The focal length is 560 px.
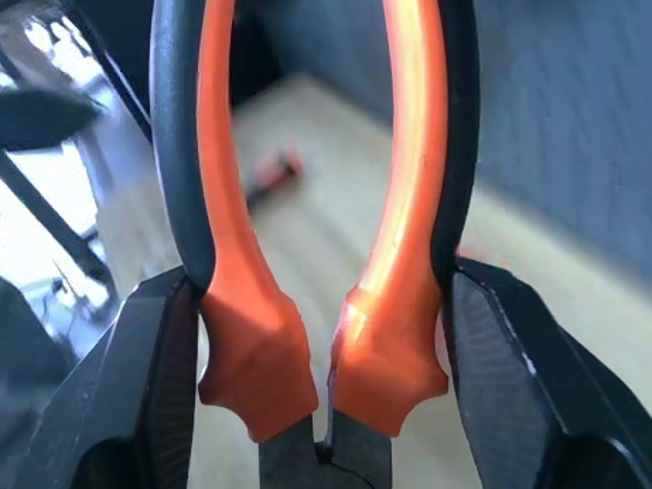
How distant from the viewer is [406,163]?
3.53 inches

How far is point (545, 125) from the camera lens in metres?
0.332

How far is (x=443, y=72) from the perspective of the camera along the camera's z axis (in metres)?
0.089

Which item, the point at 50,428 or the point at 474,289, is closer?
the point at 50,428

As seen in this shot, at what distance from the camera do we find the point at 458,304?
0.091 meters

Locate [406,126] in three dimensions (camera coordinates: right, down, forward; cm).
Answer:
(1.3, -1.9, 9.0)

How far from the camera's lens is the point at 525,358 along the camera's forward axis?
0.072m

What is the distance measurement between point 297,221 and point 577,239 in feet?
0.681

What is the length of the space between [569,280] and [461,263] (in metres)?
0.289

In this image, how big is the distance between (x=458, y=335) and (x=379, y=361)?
0.013 metres

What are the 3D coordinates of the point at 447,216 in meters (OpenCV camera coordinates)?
(0.019, -0.004, 0.091)

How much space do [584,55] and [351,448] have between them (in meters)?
0.249

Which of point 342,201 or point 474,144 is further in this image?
point 342,201

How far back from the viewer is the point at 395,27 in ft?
0.299

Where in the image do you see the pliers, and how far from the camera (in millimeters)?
(256, 344), 89 millimeters

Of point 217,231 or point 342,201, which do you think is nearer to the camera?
point 217,231

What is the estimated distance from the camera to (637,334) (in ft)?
1.044

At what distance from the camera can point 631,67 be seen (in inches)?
10.10
